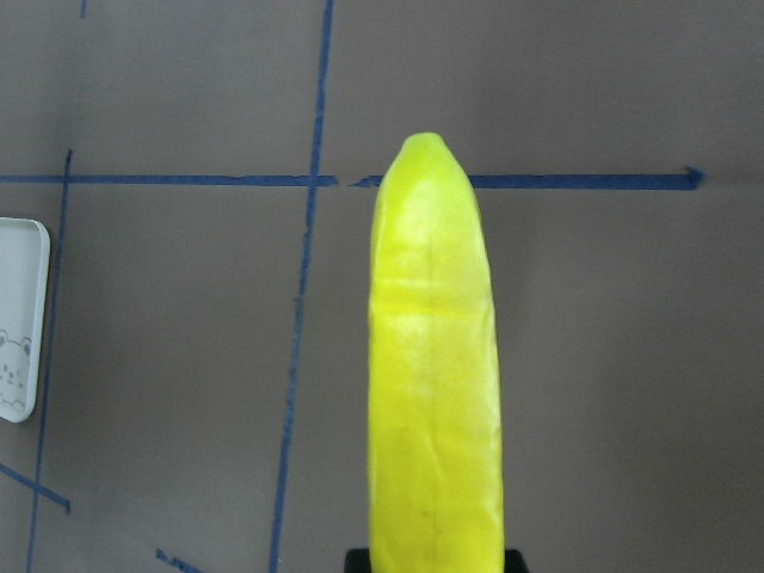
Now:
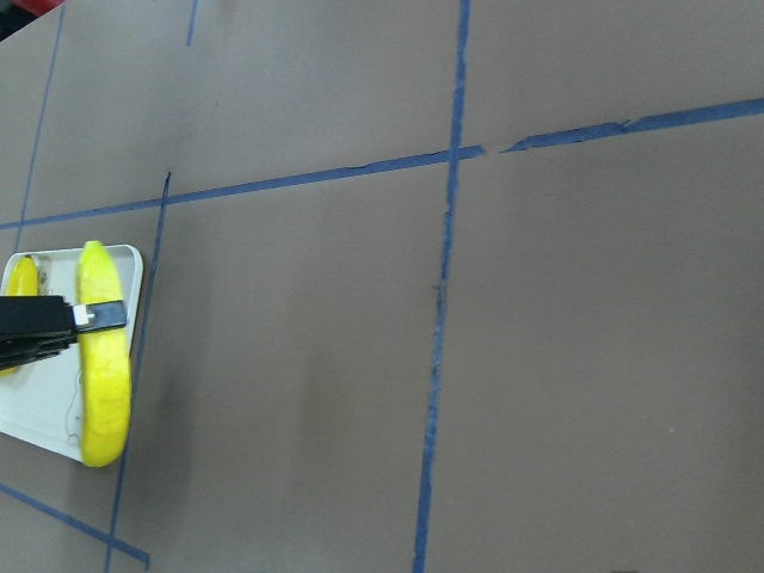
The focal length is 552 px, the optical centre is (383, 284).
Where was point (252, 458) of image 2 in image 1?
[150, 427]
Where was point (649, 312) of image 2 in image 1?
hidden
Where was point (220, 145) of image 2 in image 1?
[115, 131]
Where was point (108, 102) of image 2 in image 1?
[7, 63]
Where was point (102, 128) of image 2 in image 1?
[3, 91]
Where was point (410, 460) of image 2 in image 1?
[271, 441]
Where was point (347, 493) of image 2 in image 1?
[224, 462]
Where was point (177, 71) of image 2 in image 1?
[72, 43]
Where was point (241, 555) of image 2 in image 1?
[143, 504]
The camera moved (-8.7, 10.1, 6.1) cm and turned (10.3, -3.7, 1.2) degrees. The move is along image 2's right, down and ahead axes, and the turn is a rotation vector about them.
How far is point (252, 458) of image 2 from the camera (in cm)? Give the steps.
Match in image 1: (150, 427)
Lens distortion: small
Corrected for the turn = (150, 427) rotated by (-10.3, 3.7, -1.2) degrees = (181, 539)
Parallax in y = 539 - 458 = 81 px
Pixels from centre = 539 - 284 = 255 px
Depth = (focal length * move down - pixels from centre * move ahead) / parallax = (552 * 10.1 - 255 * 6.1) / 81 = (5575.2 - 1555.5) / 81 = 4019.7 / 81 = 49.6 cm
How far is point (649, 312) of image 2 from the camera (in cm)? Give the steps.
Match in image 1: hidden, so can't triangulate
Depth: about 34.2 cm
